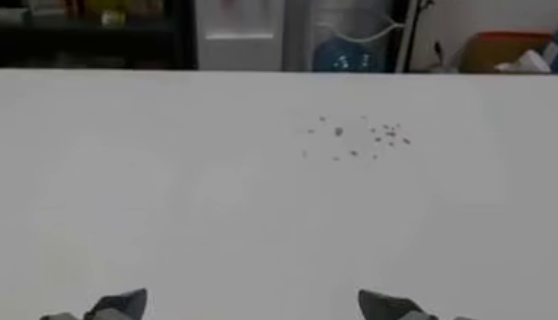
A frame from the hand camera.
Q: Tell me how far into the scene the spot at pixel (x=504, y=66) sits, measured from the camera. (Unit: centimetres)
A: Roughly 193.6 cm.
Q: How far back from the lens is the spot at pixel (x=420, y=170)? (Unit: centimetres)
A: The spot at pixel (x=420, y=170) sits about 46.6 cm away.
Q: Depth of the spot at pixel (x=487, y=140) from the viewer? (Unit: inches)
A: Close to 20.3 in.
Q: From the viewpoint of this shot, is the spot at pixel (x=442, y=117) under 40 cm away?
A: nope
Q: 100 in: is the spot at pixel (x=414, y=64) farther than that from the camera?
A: nope
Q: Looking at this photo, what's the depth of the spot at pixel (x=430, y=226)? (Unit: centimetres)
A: 40.1 cm.
